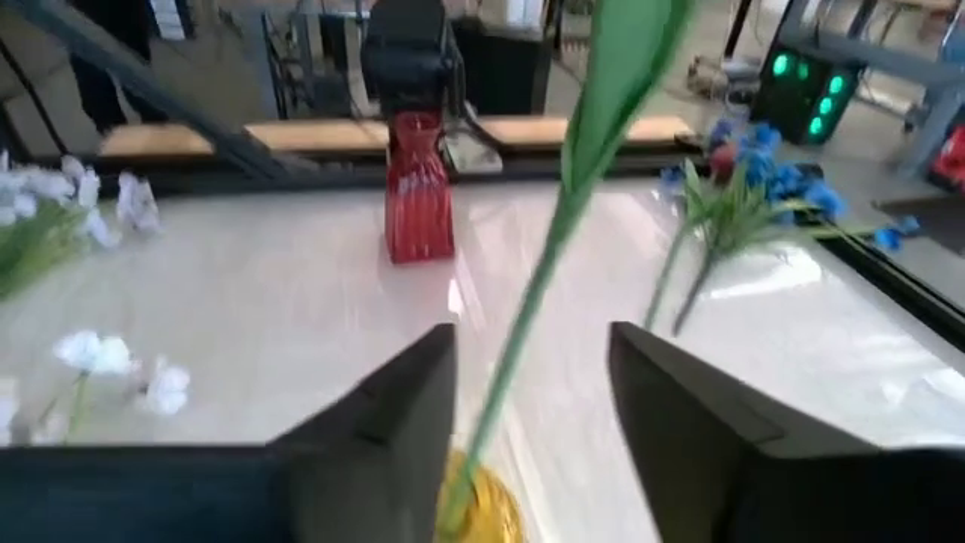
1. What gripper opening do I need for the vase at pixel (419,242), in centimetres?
around 4.8 cm
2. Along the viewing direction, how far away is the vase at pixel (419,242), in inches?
around 15.5 in
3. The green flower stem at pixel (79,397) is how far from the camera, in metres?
around 0.286 m
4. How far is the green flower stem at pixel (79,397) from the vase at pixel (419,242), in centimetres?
around 23.7 cm
